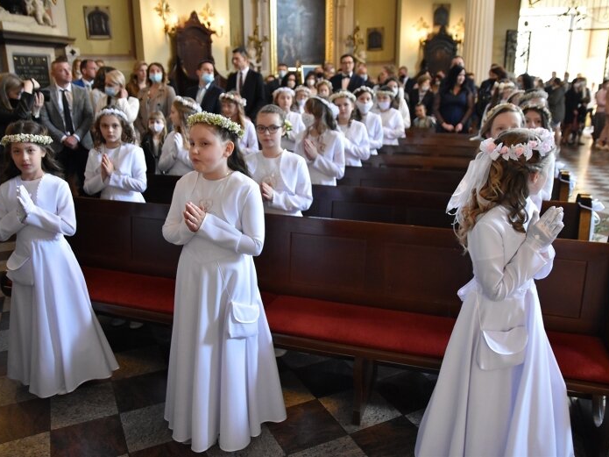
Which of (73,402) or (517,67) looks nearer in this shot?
(73,402)

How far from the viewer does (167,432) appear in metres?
2.66

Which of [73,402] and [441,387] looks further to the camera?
[73,402]

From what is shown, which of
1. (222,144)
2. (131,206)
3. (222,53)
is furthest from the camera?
(222,53)

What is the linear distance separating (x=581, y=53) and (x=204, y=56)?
14897 millimetres

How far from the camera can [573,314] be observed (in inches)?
104

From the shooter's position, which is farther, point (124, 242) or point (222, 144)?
point (124, 242)

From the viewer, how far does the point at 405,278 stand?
9.63 ft

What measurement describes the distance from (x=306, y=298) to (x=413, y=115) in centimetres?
944

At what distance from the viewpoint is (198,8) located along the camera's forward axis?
15060 millimetres

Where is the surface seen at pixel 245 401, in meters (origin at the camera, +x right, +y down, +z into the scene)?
(-0.28, 0.83, 2.45)

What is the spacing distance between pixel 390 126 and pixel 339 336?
5.46 metres

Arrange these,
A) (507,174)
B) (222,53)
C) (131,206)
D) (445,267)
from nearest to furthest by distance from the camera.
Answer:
(507,174)
(445,267)
(131,206)
(222,53)

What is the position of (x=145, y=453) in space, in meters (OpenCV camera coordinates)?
(-0.78, 1.11, 2.50)

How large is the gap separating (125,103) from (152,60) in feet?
30.4

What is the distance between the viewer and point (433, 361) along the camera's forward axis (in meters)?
2.49

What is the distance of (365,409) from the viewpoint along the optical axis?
2837mm

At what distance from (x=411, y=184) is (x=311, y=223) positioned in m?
1.98

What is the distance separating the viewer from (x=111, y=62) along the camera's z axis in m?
13.9

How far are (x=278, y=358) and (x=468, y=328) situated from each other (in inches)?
63.6

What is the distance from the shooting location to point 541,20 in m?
19.6

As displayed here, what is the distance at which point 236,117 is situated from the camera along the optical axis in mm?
4709

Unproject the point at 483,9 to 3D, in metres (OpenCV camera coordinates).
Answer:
(4.67, -5.73, 13.34)
